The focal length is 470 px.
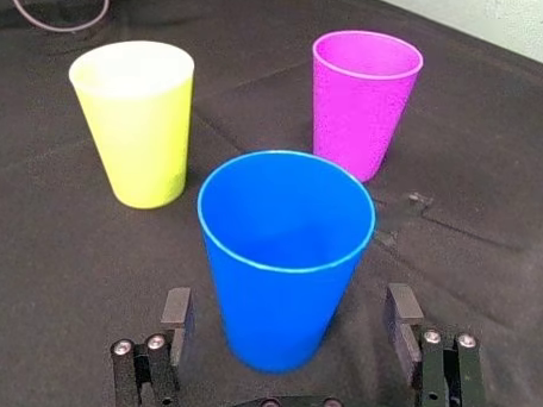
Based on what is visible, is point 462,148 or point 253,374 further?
point 462,148

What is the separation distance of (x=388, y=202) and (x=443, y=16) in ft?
2.132

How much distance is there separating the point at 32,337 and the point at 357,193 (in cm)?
15.9

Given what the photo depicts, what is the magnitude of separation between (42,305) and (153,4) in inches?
16.31

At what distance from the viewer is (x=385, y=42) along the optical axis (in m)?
0.293

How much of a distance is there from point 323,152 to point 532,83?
257 millimetres

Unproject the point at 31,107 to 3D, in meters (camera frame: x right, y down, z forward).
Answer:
(-0.186, -0.074, 0.353)

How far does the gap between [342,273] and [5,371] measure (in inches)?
5.99

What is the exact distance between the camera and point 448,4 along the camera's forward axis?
79.4cm

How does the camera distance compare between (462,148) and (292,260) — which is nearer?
(292,260)

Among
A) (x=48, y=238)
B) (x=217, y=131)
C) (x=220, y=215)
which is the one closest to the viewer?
(x=220, y=215)

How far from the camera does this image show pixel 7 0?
1.681 feet

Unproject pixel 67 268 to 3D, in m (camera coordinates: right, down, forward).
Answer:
(-0.107, 0.034, 0.243)

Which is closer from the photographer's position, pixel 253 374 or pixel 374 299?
pixel 253 374

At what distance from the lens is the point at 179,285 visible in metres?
0.240

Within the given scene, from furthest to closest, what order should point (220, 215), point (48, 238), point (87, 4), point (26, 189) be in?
point (87, 4) > point (26, 189) > point (48, 238) > point (220, 215)

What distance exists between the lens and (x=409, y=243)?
27.2cm

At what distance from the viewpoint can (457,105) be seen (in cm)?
39.4

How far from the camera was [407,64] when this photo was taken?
0.282m

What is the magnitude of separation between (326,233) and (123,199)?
0.135m

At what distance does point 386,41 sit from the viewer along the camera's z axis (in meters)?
0.292

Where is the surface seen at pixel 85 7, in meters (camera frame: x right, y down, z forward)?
(-0.210, -0.220, 0.509)

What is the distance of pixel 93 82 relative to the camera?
0.817ft
